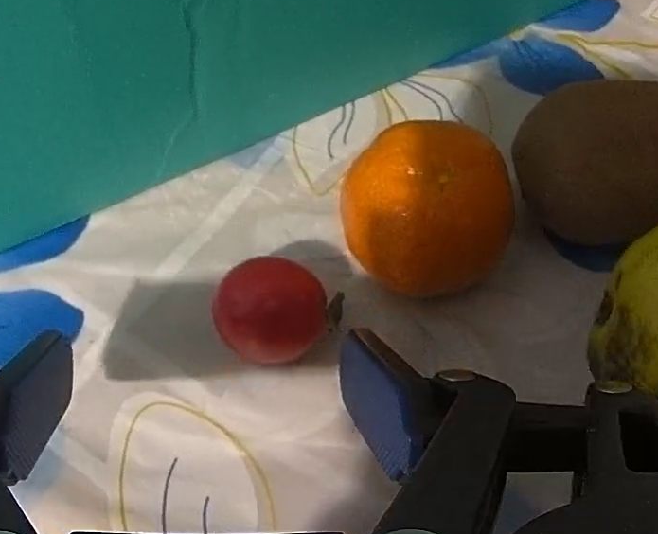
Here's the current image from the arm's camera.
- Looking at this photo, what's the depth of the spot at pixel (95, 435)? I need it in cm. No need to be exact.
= 17
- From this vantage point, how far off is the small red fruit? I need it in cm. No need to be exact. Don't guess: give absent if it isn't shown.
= 17
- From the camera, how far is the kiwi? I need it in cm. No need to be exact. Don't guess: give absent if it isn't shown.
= 17
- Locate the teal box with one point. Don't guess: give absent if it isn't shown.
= (201, 20)
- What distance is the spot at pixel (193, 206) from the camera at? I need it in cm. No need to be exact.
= 21
